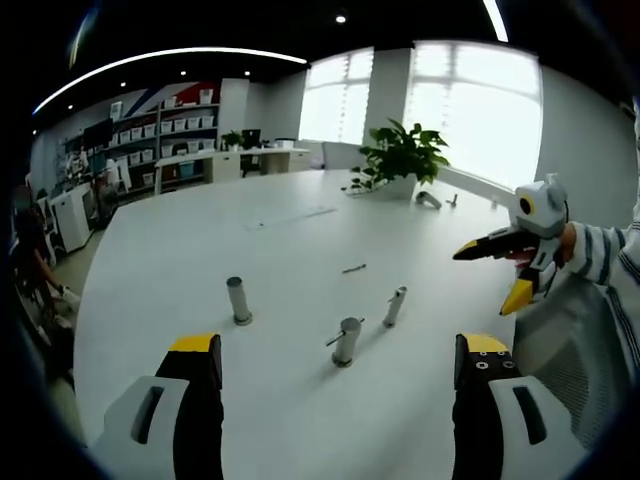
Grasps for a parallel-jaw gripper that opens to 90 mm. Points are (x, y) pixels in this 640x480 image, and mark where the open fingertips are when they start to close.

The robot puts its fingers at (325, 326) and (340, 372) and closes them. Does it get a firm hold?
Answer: Yes

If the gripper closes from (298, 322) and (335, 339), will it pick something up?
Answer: No

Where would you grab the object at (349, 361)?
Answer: [[336, 326], [355, 360]]

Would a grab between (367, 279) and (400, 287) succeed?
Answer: No

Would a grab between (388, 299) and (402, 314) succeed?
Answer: Yes

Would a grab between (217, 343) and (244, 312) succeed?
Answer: No

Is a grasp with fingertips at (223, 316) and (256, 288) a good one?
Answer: Yes

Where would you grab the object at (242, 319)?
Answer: [[231, 310], [245, 290]]

